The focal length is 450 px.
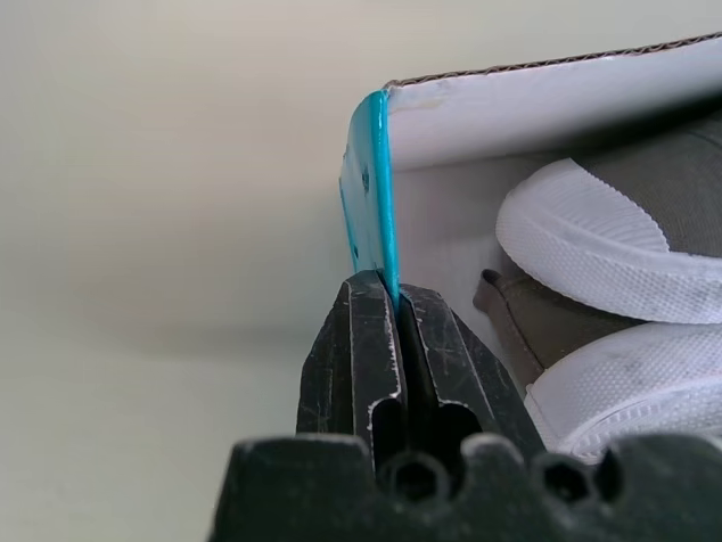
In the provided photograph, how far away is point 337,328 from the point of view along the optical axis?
7.2cm

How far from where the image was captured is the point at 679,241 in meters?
0.113

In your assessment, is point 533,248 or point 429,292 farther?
point 533,248

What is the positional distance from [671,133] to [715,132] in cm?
1.1

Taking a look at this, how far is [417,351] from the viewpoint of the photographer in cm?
6.8

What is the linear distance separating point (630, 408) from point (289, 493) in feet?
0.332

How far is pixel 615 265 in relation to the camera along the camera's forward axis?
0.118 metres

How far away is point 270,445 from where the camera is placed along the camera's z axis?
0.049 meters

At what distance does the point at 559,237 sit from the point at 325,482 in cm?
10.7

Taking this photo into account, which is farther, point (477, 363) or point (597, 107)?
point (597, 107)

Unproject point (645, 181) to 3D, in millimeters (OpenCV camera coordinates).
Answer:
(81, -25, 127)

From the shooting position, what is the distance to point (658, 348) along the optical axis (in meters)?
0.116

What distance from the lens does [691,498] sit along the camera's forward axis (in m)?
0.044

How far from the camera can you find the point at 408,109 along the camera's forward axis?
0.093m

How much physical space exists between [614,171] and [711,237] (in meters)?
0.034

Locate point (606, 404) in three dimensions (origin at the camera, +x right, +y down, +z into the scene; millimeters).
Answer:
(61, 33, 112)

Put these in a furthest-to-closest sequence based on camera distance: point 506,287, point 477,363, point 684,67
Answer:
point 506,287 > point 684,67 > point 477,363

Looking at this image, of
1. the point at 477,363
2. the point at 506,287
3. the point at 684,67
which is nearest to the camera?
the point at 477,363

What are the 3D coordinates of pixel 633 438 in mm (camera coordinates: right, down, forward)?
(30, 19, 50)

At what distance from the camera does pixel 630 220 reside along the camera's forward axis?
0.121 meters

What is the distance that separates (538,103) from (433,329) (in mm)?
68

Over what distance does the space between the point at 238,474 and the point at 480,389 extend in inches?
1.32

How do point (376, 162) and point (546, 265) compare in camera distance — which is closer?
point (376, 162)
